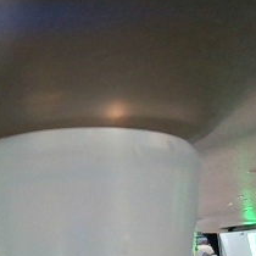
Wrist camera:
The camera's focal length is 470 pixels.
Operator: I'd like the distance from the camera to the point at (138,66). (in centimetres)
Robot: 8.3 centimetres
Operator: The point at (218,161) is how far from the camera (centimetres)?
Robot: 18.4 centimetres
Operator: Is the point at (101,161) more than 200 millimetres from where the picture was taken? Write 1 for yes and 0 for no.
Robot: 0
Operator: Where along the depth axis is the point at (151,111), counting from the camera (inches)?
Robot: 4.3 inches
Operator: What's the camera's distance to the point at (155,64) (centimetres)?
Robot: 8.2 centimetres
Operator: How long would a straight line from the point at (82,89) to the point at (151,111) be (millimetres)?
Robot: 24 millimetres
